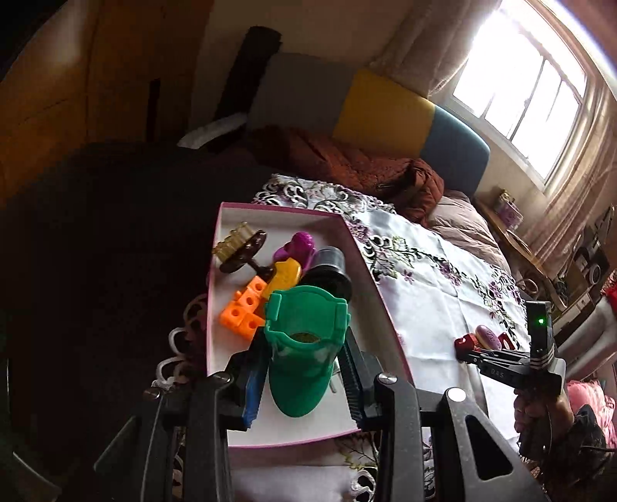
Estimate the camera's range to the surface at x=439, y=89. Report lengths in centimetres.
75.8
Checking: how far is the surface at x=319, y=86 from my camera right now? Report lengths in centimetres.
76.8
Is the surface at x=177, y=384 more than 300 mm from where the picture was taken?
no
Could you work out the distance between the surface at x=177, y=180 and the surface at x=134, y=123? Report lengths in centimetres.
78.1
